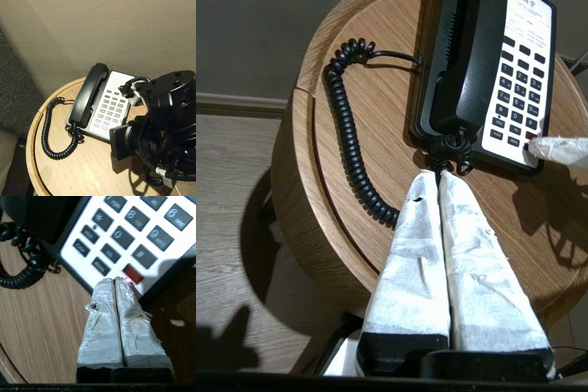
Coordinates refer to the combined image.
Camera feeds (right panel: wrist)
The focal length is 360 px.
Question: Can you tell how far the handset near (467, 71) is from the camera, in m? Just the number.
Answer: 0.301

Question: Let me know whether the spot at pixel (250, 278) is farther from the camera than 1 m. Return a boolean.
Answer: False

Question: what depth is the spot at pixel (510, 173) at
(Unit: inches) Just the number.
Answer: 15.1

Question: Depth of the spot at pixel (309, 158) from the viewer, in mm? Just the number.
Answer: 291

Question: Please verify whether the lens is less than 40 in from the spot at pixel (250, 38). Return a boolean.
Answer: True

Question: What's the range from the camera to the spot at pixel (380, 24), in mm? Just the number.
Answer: 360

